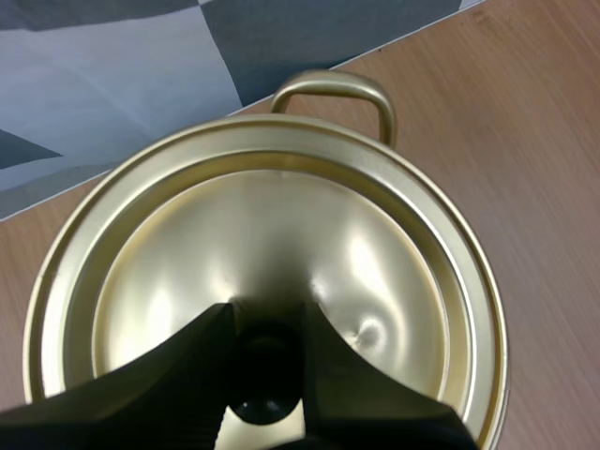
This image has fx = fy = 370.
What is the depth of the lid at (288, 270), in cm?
13.8
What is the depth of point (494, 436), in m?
0.14
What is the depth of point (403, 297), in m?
0.14
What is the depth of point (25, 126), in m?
0.23
